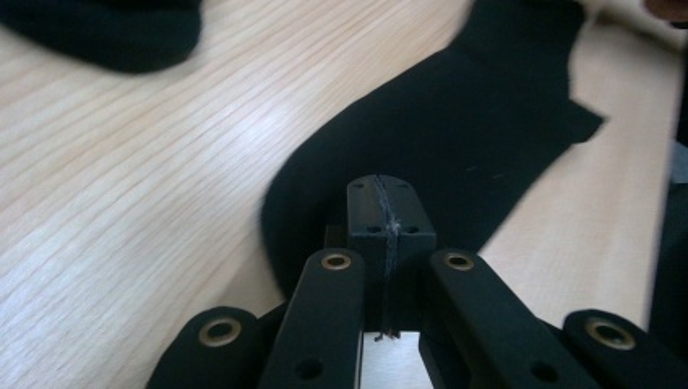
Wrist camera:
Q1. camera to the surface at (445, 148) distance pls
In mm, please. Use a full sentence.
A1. The distance from the camera to the surface at (445, 148) comes out to 158 millimeters.

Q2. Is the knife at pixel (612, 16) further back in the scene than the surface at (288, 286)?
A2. I'd need a view that shows the knife, and this one doesn't.

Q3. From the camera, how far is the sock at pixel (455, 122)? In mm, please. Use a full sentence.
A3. Seen from the camera, the sock at pixel (455, 122) lies at a depth of 166 millimeters.

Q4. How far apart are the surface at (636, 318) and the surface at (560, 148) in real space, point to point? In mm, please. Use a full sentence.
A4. The straight-line distance between the surface at (636, 318) and the surface at (560, 148) is 84 millimeters.

